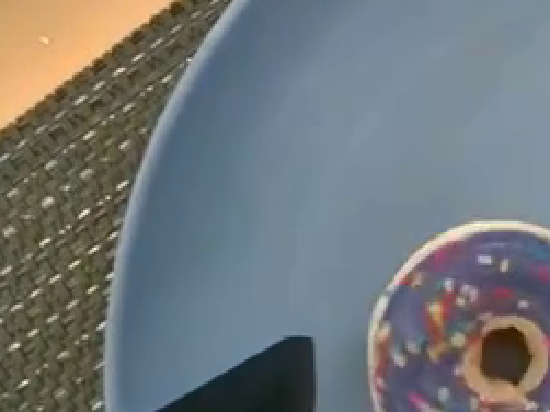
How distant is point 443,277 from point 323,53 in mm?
43

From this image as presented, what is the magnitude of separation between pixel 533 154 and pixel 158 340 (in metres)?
0.074

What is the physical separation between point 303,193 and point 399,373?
0.120ft

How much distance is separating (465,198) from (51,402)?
9.2 cm

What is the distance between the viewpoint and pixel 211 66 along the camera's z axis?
4.79 inches

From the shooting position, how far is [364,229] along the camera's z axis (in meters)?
0.131

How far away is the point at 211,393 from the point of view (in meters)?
0.086

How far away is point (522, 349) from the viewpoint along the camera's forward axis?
0.372ft

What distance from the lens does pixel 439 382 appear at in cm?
11.4

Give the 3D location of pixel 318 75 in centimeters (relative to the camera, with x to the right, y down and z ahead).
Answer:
(0.8, -2.2, 12.6)

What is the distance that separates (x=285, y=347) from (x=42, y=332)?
0.233ft

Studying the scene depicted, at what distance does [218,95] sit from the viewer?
12.3cm

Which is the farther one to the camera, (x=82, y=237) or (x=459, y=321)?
(x=82, y=237)

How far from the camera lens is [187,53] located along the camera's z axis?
0.492 feet

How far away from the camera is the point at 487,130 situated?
127 mm

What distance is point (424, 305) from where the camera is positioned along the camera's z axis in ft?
0.383

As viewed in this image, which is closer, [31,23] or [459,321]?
[459,321]

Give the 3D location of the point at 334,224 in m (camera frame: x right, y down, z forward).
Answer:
(0.011, 0.003, 0.131)

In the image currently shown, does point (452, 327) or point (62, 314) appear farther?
point (62, 314)

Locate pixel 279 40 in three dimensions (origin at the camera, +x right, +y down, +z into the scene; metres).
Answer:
(0.001, -0.027, 0.122)

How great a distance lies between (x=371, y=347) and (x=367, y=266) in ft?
0.052
